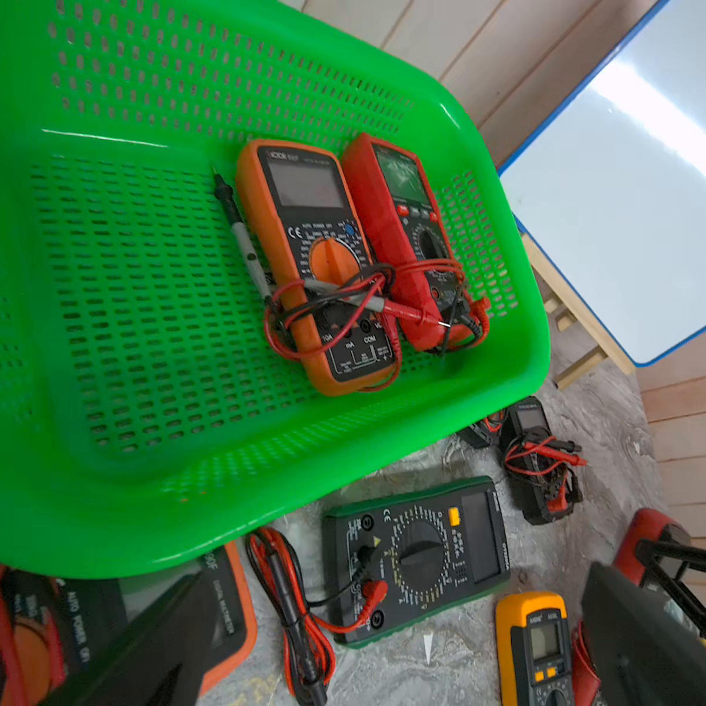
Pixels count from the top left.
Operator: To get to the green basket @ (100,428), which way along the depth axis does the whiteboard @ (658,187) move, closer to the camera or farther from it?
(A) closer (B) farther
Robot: (A) closer
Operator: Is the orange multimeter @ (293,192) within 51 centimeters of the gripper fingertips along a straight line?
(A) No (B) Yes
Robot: (B) Yes
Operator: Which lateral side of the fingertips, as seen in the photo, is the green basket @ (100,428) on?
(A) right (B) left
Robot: (B) left
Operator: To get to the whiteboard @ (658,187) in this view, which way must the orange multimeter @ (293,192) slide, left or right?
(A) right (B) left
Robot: (A) right
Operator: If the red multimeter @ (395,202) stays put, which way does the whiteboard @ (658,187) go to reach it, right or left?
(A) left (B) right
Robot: (A) left
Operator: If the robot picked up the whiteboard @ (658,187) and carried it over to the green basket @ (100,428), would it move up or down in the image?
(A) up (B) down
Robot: (B) down
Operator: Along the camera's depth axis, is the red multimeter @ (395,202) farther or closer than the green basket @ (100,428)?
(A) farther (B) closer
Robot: (A) farther
